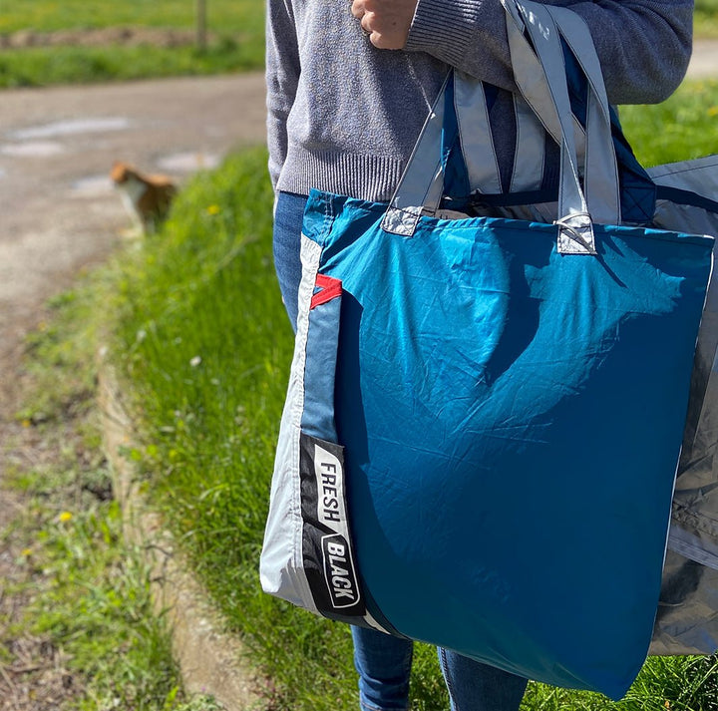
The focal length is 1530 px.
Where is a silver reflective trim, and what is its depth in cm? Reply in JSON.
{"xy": [286, 469], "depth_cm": 144.6}
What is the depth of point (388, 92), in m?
1.406
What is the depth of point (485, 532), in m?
1.324
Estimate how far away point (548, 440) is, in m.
1.297
